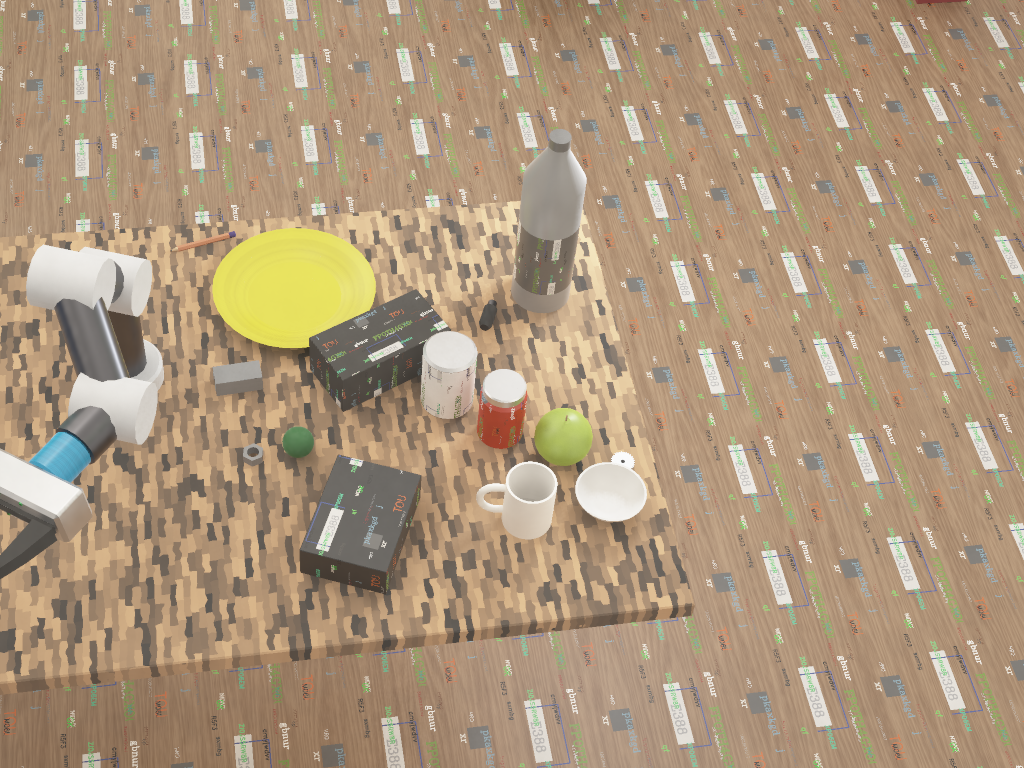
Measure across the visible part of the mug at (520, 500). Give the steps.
Real size ≈ 9.4 cm
Edges: (502, 522), (549, 469)
Apparent size = √((549 - 502)² + (522 - 469)²) = 71 px
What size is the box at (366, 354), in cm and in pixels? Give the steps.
Real size ≈ 19.2 cm
Edges: (318, 378), (441, 319)
Apparent size = √((441 - 318)² + (378 - 319)²) = 136 px
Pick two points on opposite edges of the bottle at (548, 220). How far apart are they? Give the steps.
Real size ≈ 8.4 cm
Edges: (519, 216), (579, 225)
Apparent size = √((579 - 519)² + (225 - 216)²) = 61 px
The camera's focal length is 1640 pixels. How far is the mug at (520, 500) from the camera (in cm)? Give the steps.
Depth = focal length · real size / apparent size = 1640 · 9.4 / 71 = 217.1 cm
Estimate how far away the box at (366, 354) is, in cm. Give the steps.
Depth = focal length · real size / apparent size = 1640 · 19.2 / 136 = 231.5 cm
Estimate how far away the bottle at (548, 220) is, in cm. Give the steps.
Depth = focal length · real size / apparent size = 1640 · 8.4 / 61 = 225.8 cm
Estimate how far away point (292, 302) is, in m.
2.40
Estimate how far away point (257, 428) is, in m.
2.26
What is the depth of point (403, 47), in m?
3.88
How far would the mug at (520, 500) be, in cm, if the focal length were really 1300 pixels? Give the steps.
Depth = focal length · real size / apparent size = 1300 · 9.4 / 71 = 172.1 cm
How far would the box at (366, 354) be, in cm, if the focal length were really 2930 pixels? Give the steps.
Depth = focal length · real size / apparent size = 2930 · 19.2 / 136 = 413.6 cm
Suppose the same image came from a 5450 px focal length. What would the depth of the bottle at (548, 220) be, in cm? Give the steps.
Depth = focal length · real size / apparent size = 5450 · 8.4 / 61 = 750.5 cm
